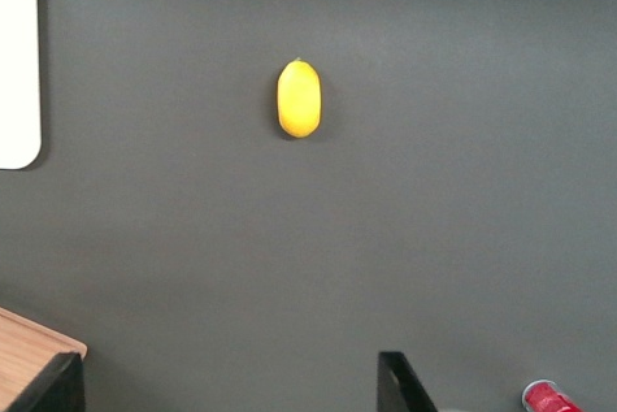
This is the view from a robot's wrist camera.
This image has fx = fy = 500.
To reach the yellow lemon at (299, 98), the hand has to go right.
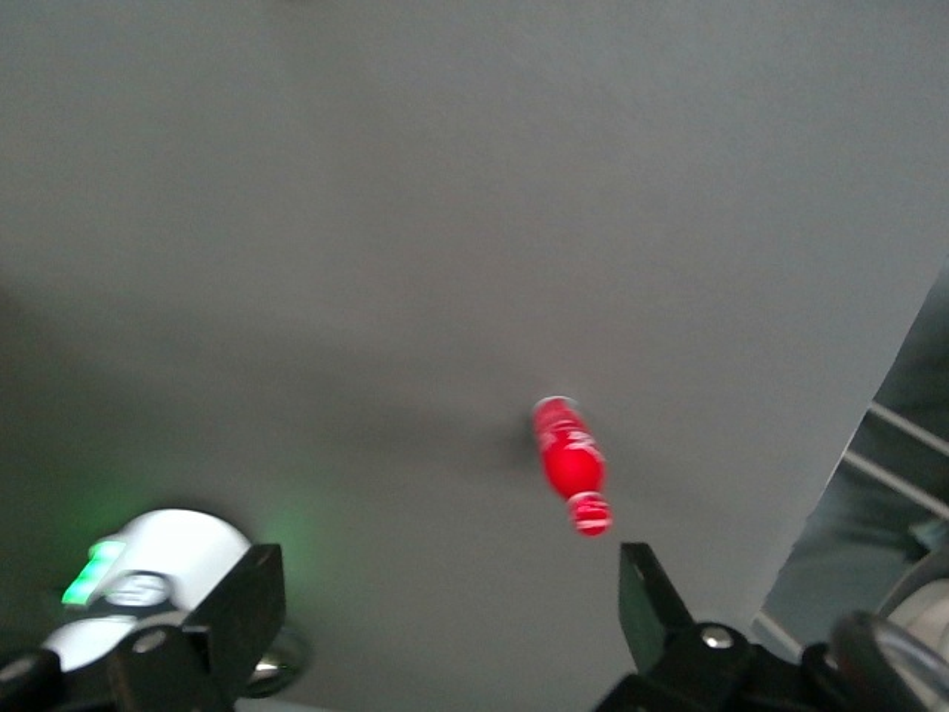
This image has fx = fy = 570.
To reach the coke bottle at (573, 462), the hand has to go right.
